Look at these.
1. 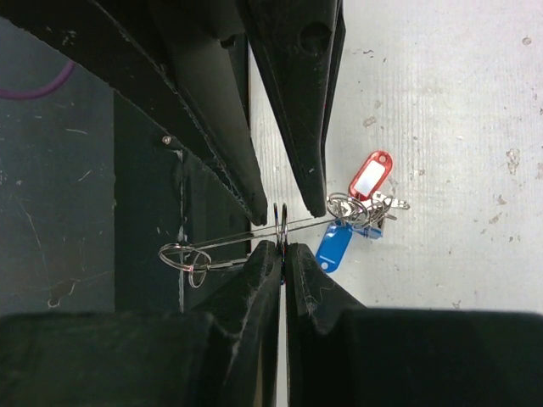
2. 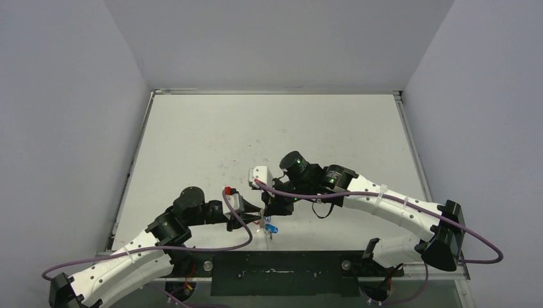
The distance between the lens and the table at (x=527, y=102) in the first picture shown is 29.4 centimetres.
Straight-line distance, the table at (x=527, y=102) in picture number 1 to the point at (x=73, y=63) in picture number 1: 41.3 centimetres.
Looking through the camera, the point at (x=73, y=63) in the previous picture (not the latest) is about 36.2 centimetres away.
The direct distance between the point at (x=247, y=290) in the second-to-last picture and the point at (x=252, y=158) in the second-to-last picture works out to 7.2 centimetres.
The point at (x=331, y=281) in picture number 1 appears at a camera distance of 9.8 centimetres.
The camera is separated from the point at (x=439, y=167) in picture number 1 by 30.8 centimetres.
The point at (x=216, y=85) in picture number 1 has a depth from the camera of 12.5 centimetres.
